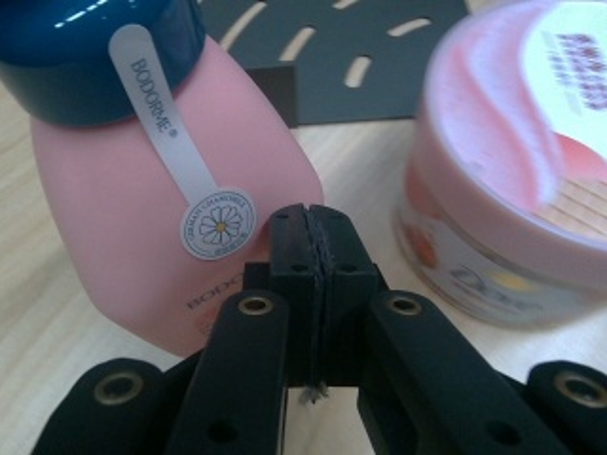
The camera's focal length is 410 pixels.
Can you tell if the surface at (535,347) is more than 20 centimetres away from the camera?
No

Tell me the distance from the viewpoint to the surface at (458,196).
It's about 12.2 centimetres away.

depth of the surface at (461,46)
Looks like 13.4 centimetres.

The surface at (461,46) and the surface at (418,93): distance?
My estimate is 8.6 centimetres.

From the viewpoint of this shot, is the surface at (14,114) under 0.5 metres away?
Yes

